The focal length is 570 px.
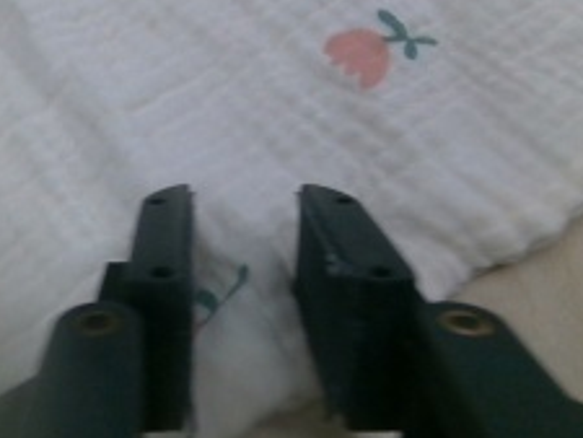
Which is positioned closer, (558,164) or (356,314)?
(356,314)

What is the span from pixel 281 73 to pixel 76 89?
49mm

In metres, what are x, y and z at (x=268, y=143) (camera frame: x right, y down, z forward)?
(-0.005, -0.016, 0.118)

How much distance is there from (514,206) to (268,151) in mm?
53

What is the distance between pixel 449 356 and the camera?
2.59 inches

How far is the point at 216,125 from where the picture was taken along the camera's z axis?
0.13m

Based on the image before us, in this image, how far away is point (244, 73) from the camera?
13.5cm

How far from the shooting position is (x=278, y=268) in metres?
0.10

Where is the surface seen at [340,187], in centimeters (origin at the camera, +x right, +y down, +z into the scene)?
(0.9, -0.6, 10.9)

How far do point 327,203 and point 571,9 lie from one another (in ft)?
0.33

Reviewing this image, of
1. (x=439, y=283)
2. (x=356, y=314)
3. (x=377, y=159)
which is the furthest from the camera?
(x=377, y=159)

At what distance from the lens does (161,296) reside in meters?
0.07

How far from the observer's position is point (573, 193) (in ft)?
0.42

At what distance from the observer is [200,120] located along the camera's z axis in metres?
0.13

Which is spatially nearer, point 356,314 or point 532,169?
point 356,314

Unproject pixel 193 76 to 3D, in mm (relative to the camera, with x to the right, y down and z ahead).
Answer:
(-24, -34, 133)

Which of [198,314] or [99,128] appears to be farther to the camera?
[99,128]

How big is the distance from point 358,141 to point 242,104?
0.03m

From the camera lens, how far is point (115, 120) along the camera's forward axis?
0.12 m

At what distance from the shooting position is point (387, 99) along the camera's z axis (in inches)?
5.32

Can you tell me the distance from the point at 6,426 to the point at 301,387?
0.157 feet

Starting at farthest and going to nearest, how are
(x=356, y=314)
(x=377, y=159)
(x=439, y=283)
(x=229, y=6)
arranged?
(x=229, y=6)
(x=377, y=159)
(x=439, y=283)
(x=356, y=314)

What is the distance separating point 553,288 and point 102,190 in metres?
0.09
